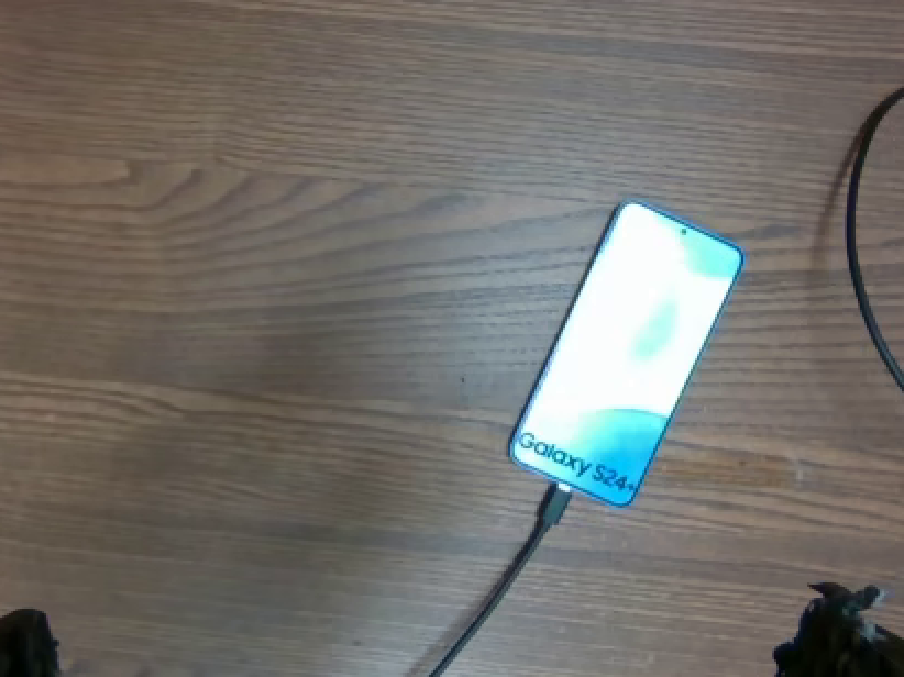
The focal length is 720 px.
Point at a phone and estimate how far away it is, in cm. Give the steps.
Pixel: (654, 293)
Edge pixels: (566, 484), (686, 222)
Size in pixels = sqrt((686 - 566)^2 + (484 - 222)^2) = 288 px
Actual size: about 15.7 cm
Depth = focal length * actual size / size in pixels = 720 * 15.7 / 288 = 39.2 cm
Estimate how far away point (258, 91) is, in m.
0.392
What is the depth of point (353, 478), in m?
0.404
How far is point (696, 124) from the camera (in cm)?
39.3
